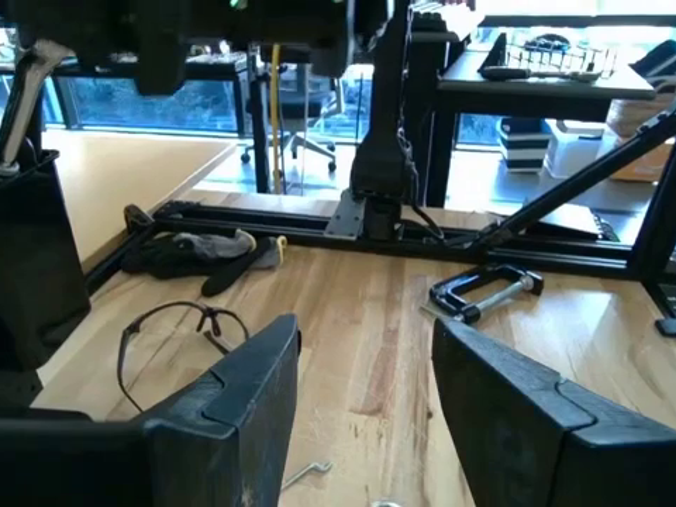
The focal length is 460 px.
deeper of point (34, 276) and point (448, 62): point (448, 62)
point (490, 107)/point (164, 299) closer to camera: point (164, 299)
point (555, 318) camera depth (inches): 22.4
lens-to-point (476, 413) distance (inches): 3.2
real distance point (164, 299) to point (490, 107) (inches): 27.0
